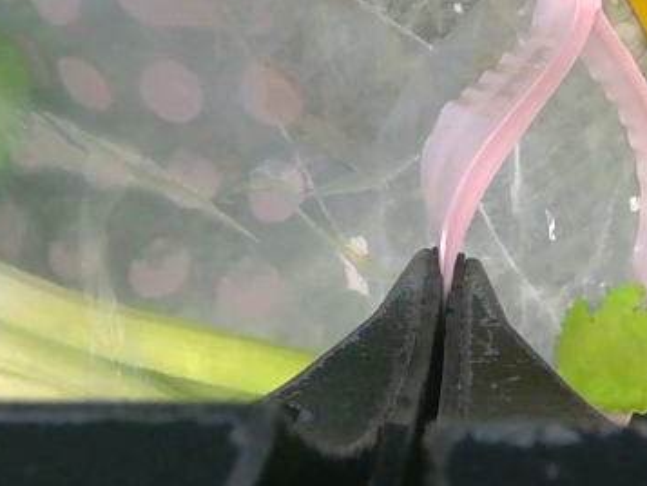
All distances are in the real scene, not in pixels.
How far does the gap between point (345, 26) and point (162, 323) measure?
18.0 centimetres

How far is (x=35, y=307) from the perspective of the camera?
0.356 m

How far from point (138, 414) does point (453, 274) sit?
0.315 feet

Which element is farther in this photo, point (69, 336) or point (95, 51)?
point (95, 51)

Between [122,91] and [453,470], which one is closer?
[453,470]

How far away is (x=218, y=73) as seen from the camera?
1.330 feet

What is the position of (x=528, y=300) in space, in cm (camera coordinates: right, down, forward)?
(11.9, 3.4, 44.7)

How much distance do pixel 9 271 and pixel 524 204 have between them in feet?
0.854

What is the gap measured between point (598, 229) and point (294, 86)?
0.198m

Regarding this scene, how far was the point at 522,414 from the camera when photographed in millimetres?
76

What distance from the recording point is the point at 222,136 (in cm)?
40.9

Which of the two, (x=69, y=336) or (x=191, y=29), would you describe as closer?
(x=69, y=336)

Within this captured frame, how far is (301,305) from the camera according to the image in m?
0.425

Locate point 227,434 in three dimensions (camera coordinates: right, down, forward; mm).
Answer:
(-4, 8, 37)

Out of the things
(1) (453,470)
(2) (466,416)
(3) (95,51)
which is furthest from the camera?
(3) (95,51)

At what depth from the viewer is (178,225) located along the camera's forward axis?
1.345 feet

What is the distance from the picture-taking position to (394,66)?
421mm

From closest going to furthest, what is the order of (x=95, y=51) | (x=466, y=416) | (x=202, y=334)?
(x=466, y=416), (x=202, y=334), (x=95, y=51)

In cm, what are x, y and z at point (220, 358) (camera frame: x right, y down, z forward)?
(-3.8, 4.4, 32.6)

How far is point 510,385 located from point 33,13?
0.362m

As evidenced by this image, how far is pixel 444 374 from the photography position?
0.301ft

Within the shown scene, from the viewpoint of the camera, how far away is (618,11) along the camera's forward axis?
44.0 centimetres

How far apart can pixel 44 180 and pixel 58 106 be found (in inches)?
1.40
